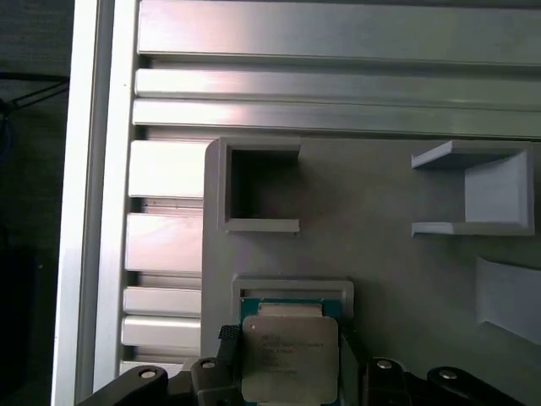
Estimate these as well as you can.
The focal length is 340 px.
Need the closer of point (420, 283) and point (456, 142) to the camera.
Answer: point (456, 142)
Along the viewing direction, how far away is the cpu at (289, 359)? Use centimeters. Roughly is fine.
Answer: 14
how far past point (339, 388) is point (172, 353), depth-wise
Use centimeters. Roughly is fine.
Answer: 3
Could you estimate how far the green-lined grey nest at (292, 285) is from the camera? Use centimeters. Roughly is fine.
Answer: 16
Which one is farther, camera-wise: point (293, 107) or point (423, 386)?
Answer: point (293, 107)
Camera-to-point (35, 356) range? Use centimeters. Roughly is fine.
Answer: 102
